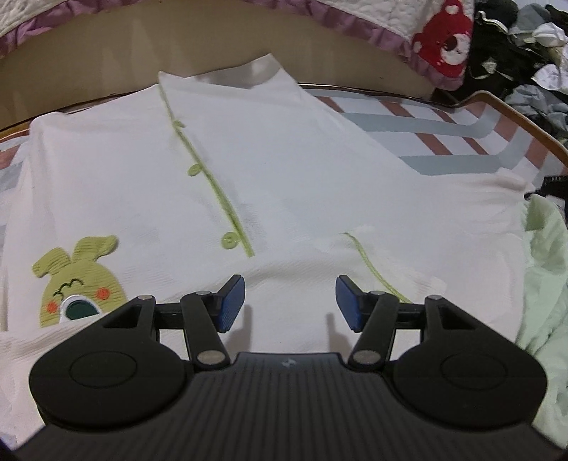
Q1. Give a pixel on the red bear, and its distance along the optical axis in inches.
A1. (x=444, y=43), 18.1 in

